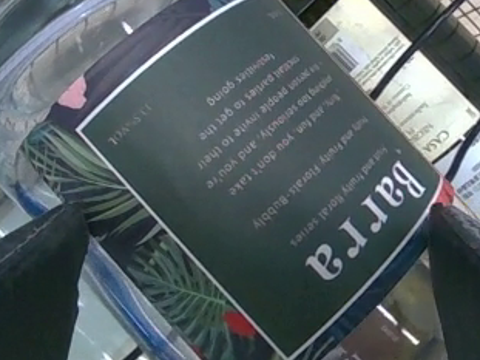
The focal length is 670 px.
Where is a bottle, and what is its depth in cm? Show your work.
Position in the image: (144, 96)
Edge pixels: (118, 313), (367, 99)
Size in pixels = √((367 − 118)² + (313 − 99)²) = 328 px
True size ≈ 7.1 cm
Distance = focal length × true size / size in pixels = 670 × 7.1 / 328 = 14.5 cm
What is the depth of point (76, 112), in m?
0.133
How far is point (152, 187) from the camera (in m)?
0.132
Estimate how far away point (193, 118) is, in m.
0.135
